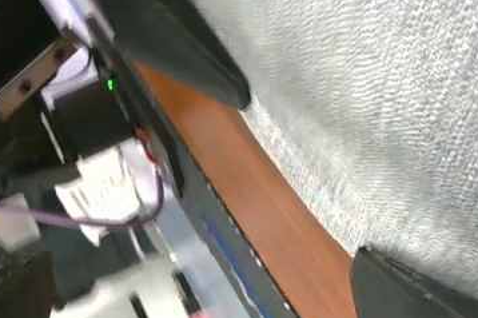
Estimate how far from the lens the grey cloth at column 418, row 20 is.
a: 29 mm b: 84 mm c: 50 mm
b
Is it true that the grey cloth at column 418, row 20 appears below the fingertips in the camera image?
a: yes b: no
b
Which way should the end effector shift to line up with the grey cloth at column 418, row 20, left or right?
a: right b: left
a
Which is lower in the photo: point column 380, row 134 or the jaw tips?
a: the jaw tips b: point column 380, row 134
a
